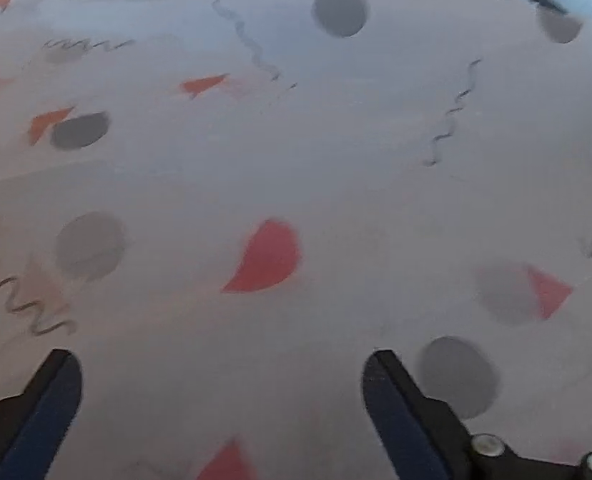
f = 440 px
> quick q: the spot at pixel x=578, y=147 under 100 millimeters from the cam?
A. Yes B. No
B
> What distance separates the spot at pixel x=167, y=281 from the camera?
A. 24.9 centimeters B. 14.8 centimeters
B
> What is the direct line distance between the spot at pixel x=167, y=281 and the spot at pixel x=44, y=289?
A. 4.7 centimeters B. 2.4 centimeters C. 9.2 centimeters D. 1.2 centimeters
A
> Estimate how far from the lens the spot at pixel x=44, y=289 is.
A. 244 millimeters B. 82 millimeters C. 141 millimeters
C
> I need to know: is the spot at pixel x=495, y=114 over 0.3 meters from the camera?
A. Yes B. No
B
